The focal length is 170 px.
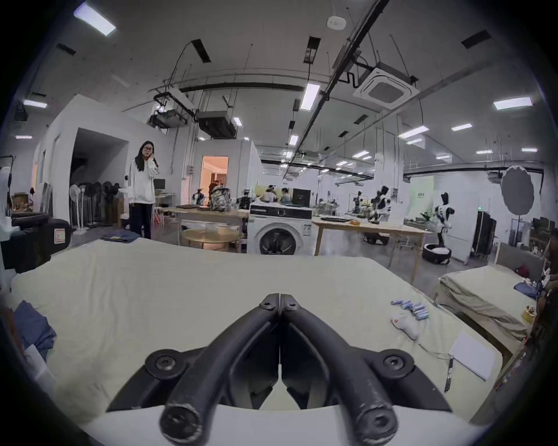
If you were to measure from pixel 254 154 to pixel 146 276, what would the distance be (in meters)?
7.137

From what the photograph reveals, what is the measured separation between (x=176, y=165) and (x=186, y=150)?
2.161ft

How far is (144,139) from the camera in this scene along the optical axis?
12.141 feet

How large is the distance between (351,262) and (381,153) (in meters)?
6.700

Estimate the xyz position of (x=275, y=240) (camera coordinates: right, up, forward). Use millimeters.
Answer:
(-32, -170, 1573)

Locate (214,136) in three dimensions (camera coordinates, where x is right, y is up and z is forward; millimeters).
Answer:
(-2508, 3354, 5544)

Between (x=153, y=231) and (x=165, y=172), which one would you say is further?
(x=165, y=172)

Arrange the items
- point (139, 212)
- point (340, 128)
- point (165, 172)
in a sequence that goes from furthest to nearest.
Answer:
1. point (340, 128)
2. point (165, 172)
3. point (139, 212)

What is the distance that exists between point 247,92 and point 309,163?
4762mm

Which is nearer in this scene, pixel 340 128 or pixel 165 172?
pixel 165 172

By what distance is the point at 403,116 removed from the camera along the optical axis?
15.512 feet

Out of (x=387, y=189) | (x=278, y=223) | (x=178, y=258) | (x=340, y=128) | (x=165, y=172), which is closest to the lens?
(x=178, y=258)

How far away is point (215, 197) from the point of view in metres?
1.658

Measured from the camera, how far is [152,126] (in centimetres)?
412.2

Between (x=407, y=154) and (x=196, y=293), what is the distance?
1069.8 centimetres

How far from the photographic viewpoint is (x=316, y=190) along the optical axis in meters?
8.158

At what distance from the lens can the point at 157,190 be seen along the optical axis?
4.418 metres

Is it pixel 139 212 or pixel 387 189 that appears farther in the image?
pixel 387 189

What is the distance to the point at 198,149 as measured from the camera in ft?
19.045

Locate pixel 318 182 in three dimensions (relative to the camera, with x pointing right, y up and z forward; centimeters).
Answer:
(200.2, 209.4, 815.7)

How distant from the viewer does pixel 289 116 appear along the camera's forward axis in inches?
291.84

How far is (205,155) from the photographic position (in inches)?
233.07

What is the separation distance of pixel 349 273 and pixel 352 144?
28.842ft
